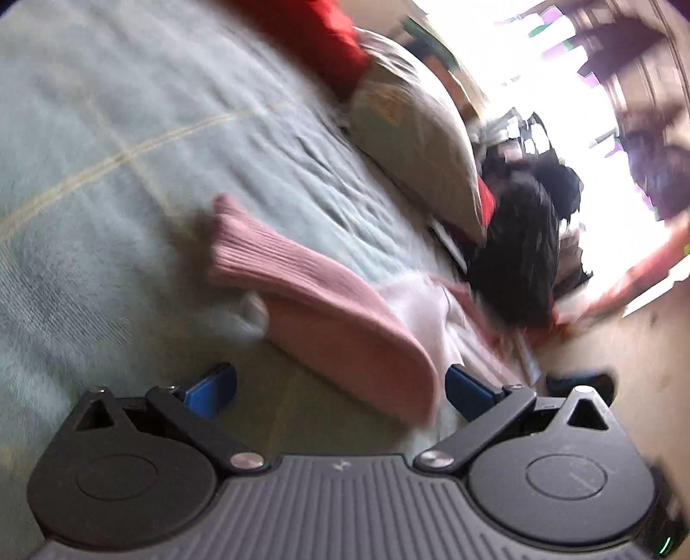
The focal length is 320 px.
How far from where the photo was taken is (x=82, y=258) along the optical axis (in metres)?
0.098

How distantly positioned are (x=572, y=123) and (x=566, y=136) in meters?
0.137

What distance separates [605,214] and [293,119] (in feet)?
11.323

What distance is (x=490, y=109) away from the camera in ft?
6.650

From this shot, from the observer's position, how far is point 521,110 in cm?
167.1

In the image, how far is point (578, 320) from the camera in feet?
6.225

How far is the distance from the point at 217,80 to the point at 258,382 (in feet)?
0.907

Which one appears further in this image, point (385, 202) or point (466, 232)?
point (466, 232)

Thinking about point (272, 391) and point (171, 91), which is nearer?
point (272, 391)

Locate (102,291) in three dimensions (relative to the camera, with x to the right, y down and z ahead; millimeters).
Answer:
(-95, 1, 102)

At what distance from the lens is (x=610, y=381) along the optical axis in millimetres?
1145

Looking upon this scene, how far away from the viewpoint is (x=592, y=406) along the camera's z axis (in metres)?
0.068

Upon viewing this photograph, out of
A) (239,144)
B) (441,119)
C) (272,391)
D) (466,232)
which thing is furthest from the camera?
(466,232)

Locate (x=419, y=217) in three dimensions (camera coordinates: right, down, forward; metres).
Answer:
(0.156, -0.147, 0.626)

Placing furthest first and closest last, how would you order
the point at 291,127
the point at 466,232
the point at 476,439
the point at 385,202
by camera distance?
1. the point at 466,232
2. the point at 385,202
3. the point at 291,127
4. the point at 476,439

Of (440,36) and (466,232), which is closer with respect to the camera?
(466,232)

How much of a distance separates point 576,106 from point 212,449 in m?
3.120

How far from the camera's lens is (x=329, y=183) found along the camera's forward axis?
0.339 meters

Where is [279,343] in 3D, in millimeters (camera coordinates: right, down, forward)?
(-33, 28, 166)

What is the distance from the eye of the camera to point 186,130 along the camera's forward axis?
18.0 centimetres

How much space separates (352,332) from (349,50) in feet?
2.197

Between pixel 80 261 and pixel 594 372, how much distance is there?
1825mm

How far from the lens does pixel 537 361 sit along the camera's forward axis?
201.4 centimetres
